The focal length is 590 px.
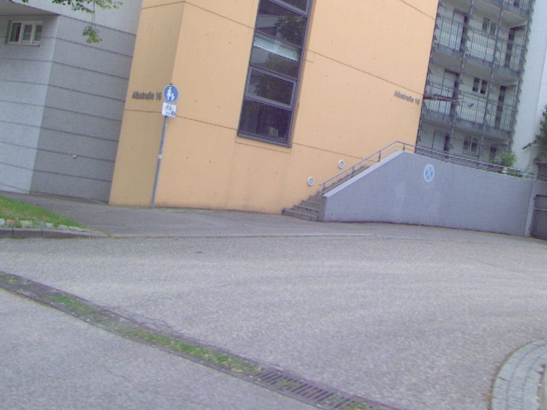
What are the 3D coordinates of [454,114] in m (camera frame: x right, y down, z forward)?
(7.68, -3.69, 24.14)

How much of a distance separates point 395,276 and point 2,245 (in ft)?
17.5

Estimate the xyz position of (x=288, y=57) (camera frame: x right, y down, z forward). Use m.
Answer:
(0.45, -4.14, 17.01)

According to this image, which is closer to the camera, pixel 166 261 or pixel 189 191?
pixel 166 261

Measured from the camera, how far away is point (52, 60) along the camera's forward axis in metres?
16.9

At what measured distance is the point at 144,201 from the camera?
49.0ft

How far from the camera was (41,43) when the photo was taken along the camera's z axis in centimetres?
1736

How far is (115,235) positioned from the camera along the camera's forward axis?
9573mm

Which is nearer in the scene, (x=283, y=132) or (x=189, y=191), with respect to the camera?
(x=189, y=191)

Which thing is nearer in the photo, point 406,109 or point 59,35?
point 59,35

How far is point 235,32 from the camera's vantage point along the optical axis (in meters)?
15.4

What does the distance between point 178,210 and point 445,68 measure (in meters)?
15.9

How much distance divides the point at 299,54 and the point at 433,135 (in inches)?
416

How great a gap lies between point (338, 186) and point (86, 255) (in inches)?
450

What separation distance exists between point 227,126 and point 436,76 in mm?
13364

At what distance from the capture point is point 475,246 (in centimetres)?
1384

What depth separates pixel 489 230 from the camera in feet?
66.1

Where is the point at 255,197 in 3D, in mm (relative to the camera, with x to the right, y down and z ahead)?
(-464, -204, 16672)

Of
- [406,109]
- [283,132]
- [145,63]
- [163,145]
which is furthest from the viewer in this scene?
[406,109]

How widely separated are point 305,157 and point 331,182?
4.65 ft

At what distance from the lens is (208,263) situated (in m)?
8.07

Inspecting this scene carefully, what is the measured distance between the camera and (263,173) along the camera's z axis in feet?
54.8

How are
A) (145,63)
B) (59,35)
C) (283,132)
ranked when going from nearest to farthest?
(145,63) → (59,35) → (283,132)
